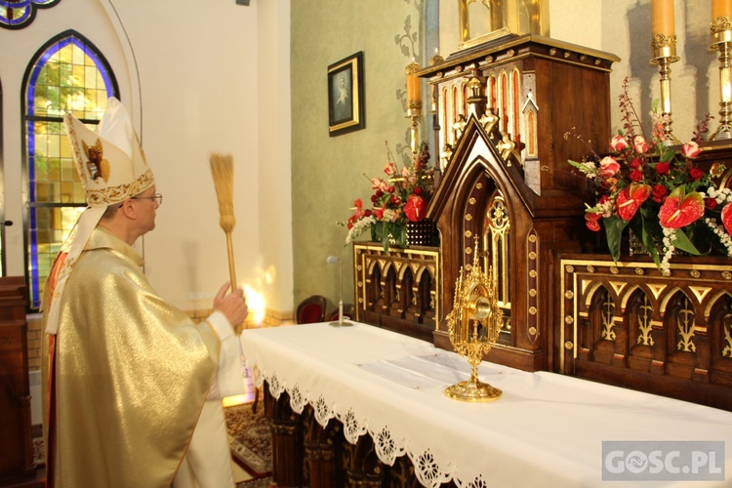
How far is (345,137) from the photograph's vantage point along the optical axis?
18.7 ft

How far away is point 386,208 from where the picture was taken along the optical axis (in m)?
3.72

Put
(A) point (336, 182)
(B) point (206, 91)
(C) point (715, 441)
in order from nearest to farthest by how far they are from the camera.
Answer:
(C) point (715, 441) < (A) point (336, 182) < (B) point (206, 91)

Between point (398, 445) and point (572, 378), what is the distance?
2.47 feet

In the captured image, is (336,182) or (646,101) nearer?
(646,101)

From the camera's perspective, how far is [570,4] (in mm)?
3389

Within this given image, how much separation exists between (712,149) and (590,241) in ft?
2.16

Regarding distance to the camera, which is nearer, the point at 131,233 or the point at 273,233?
the point at 131,233

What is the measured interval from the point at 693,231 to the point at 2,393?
12.5 feet

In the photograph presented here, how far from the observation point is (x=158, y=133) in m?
6.66

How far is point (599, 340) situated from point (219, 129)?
5.50 metres

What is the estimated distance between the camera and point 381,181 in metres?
3.86

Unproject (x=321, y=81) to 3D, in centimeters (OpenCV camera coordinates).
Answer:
(-44, -160, 609)

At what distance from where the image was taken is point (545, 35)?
2.93 m

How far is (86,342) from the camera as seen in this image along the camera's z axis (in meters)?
2.29

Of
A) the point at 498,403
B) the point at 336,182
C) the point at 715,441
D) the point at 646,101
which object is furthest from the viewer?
the point at 336,182

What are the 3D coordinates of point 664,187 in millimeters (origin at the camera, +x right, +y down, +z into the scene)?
(1054, -198, 2188)

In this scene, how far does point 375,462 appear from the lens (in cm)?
284

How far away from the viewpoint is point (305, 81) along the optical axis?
640 cm

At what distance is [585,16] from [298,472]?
307 cm

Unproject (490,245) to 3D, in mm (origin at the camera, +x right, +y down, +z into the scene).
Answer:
(587, 7, 2918)

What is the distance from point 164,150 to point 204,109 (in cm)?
65

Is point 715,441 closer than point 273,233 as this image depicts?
Yes
